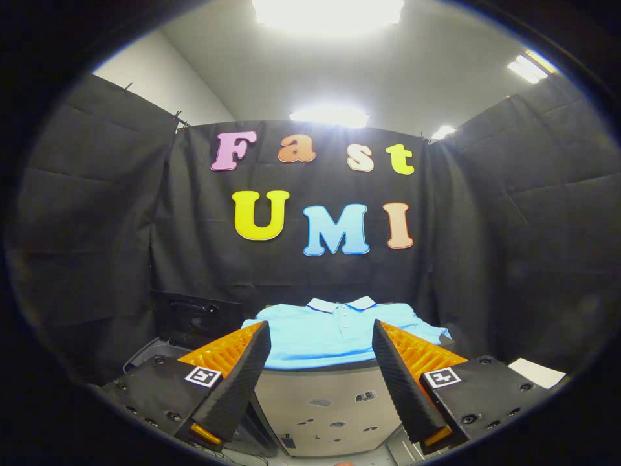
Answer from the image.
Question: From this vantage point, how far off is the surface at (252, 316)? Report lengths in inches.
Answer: 40.6 inches

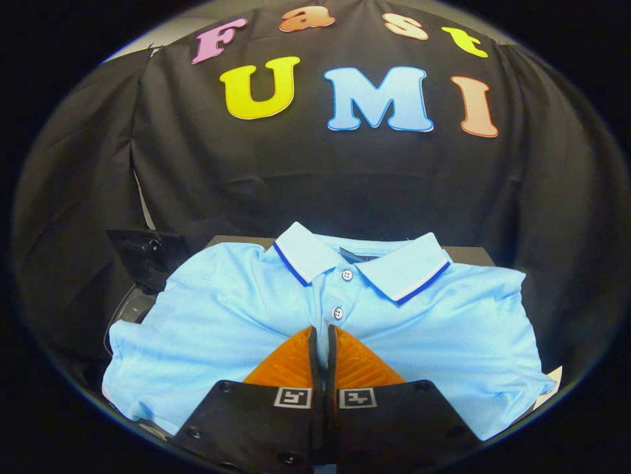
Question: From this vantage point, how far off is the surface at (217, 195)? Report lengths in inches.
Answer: 32.5 inches

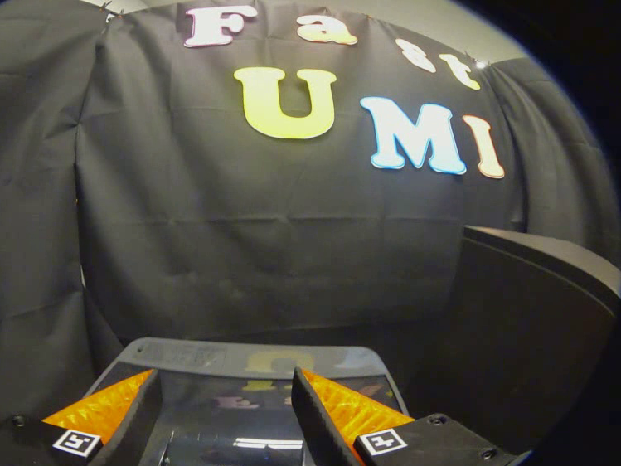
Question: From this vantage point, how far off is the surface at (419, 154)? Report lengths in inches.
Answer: 33.0 inches

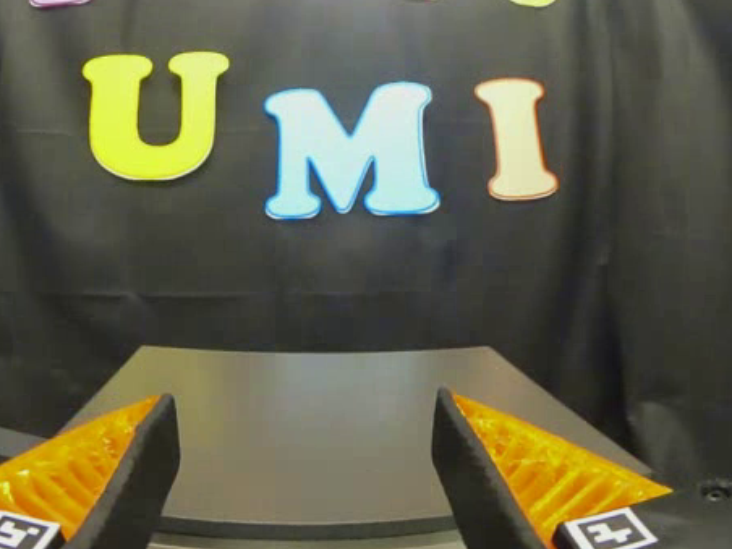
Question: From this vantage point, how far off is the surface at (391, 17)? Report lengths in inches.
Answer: 40.1 inches

